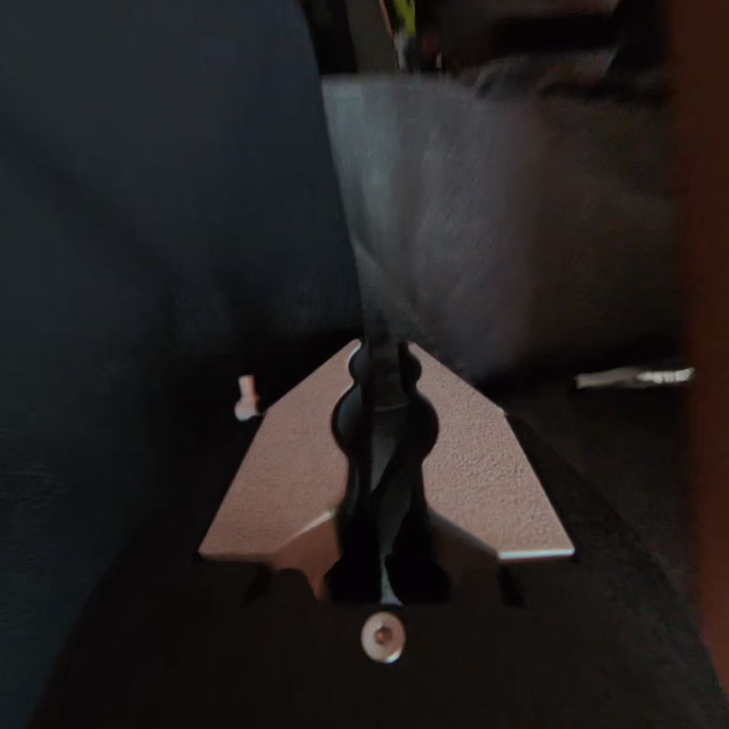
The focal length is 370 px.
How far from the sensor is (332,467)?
8.0 cm

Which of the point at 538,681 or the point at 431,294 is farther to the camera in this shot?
the point at 431,294

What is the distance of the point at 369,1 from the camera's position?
33.35 inches

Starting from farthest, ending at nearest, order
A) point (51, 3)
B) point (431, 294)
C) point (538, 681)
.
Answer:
1. point (431, 294)
2. point (51, 3)
3. point (538, 681)

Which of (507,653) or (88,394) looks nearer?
(507,653)

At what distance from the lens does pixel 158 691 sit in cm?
4.4

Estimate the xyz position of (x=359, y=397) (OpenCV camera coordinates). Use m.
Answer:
(-0.001, 0.010, 0.108)

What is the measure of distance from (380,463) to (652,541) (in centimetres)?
12.3

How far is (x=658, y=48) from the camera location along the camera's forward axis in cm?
41.6

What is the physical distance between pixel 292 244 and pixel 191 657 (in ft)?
0.415

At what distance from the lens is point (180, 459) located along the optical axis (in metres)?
0.113

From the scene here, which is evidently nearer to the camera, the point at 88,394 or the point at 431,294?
the point at 88,394

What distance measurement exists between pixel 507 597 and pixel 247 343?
106 millimetres

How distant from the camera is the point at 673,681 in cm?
4.4

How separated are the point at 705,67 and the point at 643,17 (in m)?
0.932

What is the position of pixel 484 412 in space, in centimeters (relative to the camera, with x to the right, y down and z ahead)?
(3.1, 1.3, 9.3)

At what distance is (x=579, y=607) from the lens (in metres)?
0.052

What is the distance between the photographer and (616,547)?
6.0cm

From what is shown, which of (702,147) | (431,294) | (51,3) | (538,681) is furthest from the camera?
(431,294)

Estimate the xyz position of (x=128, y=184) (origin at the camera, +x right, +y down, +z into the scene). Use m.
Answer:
(-0.067, -0.051, 0.113)

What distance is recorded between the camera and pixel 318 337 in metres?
0.145

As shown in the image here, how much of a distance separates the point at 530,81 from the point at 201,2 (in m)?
0.166

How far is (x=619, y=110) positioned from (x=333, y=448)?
224 millimetres
